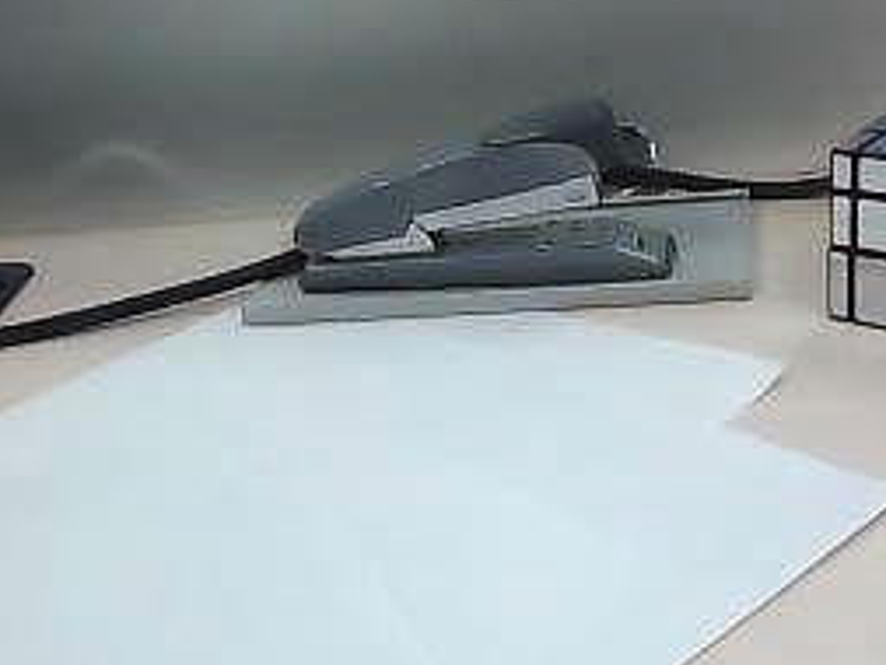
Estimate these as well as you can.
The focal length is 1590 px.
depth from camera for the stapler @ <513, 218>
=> About 22.1 inches from the camera.
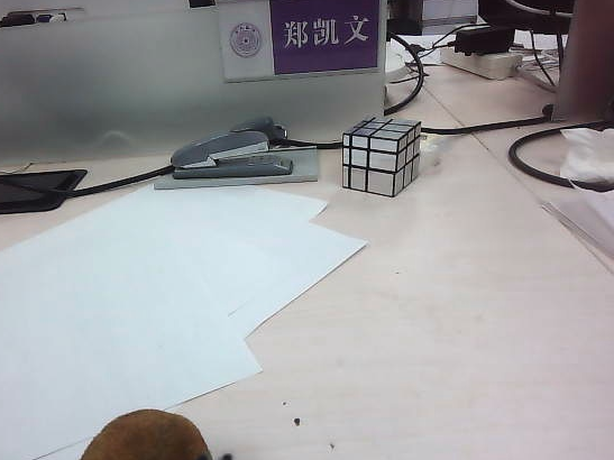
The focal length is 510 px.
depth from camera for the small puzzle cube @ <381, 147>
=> About 18.8 inches from the camera.
